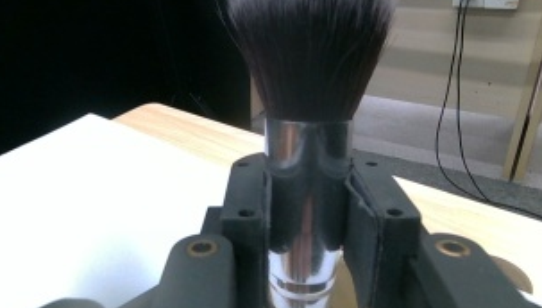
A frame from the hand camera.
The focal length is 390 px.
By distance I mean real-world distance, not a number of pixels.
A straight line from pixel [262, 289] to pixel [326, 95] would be 42 mm long.
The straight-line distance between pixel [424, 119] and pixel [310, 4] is 1464 mm.
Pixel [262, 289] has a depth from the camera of 80 mm.
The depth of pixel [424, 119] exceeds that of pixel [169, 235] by 1087 mm.
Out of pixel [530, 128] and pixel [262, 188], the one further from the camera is pixel [530, 128].
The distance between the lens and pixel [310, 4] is 68 mm.
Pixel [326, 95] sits 75 mm from the camera.
